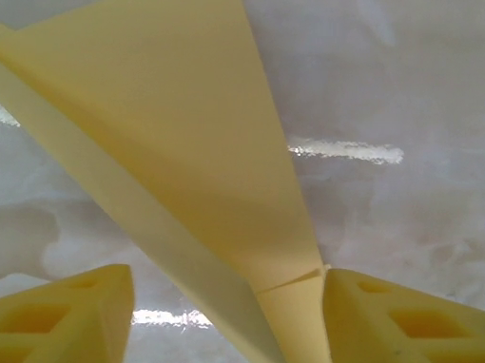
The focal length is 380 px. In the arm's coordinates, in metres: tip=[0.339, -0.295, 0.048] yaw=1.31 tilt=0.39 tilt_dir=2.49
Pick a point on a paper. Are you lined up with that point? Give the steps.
Paper: at (141, 87)
Going straight down, the gripper lands at: (215, 242)
Error right in the picture: about -0.024 m
Error up in the picture: about 0.051 m
Picture right, in the arm's axes = (cos(yaw), sin(yaw)) = (cos(1.31), sin(1.31)) = (0.258, 0.966)
Picture up, in the arm's axes = (-sin(yaw), cos(yaw)) = (-0.966, 0.258)
Move = error right * picture right + error up * picture up = -0.024 * (0.258, 0.966) + 0.051 * (-0.966, 0.258) = (-0.055, -0.010) m
New position = tip + move = (0.339, -0.295) + (-0.055, -0.010) = (0.284, -0.305) m
Length of the move = sqrt((-0.055)^2 + (-0.010)^2) = 0.056 m
Lined up (within 0.02 m)? 0.056 >= 0.02, so no
